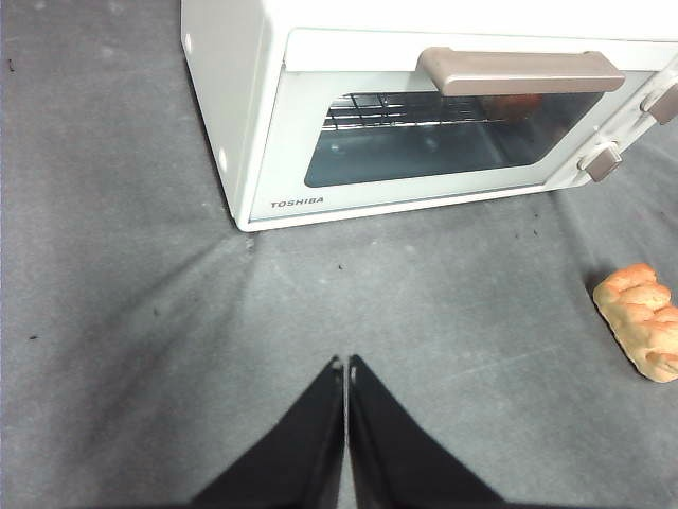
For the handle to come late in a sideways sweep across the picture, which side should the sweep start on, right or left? left
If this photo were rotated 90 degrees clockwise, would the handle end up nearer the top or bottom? bottom
